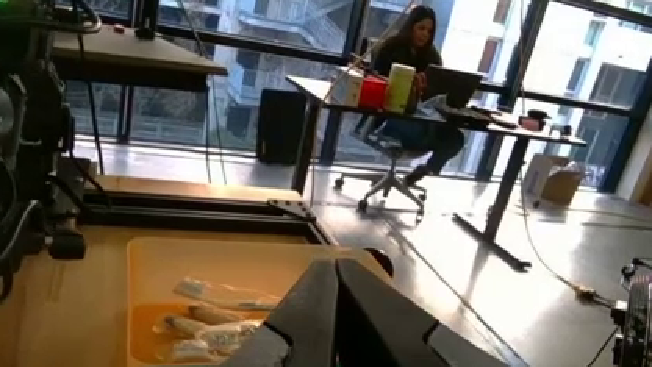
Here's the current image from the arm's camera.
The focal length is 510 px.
Let me know the depth of the point at (105, 121). Round it.
Answer: 332 centimetres
What is the depth value of the point at (419, 283)? Round it.
Answer: 253 centimetres
Length of the straight line joining the point at (585, 199) and the point at (105, 121)? Round it.
Answer: 414 centimetres
the point at (585, 199) or the point at (108, 116) nearer to camera
Answer: the point at (108, 116)
Please tell me the depth of the point at (640, 356) as seen from the camera. Round it.
Answer: 161 centimetres
Is the point at (44, 266) farther from the camera than the point at (83, 57), or is it the other way around?
Answer: the point at (83, 57)
